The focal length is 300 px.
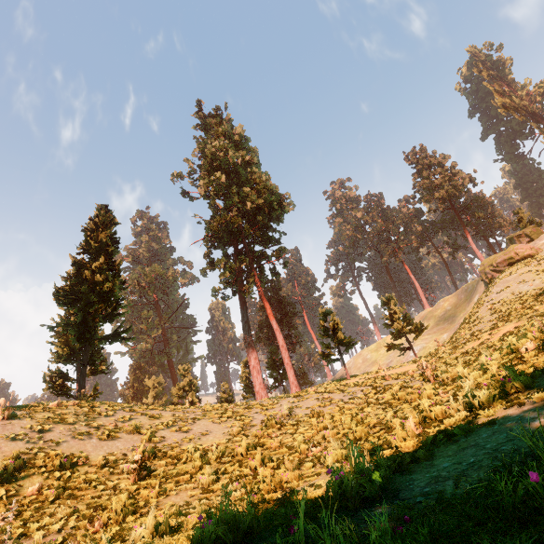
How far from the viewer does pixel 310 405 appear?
14.3 m

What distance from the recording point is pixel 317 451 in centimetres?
797

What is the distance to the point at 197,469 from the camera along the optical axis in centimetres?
878

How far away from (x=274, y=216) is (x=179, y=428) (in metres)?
27.3

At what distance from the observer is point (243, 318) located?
1317 inches

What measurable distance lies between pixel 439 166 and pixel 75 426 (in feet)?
226

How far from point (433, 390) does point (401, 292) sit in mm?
72638

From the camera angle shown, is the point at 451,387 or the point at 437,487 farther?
the point at 451,387

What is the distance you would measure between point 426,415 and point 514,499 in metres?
4.56

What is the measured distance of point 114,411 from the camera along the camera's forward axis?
13994 mm

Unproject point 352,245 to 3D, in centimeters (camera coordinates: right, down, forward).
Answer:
(1887, -634, 7016)

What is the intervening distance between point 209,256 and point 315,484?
33.3m

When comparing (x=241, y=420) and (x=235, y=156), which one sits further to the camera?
(x=235, y=156)

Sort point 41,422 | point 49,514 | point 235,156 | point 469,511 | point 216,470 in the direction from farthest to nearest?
point 235,156
point 41,422
point 216,470
point 49,514
point 469,511

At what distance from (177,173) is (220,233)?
10220mm

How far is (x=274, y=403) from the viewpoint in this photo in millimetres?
15600

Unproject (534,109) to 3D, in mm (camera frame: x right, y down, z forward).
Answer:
(59574, -37068, 67791)

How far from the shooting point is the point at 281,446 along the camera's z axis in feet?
31.7

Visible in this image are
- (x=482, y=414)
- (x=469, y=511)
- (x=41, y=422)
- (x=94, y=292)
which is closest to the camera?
(x=469, y=511)

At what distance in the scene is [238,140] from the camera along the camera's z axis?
39.8m

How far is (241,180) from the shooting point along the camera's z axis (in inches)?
1504

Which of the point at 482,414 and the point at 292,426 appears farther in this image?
the point at 292,426

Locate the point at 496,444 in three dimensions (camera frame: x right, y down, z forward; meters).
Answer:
(2.59, 1.99, 3.47)
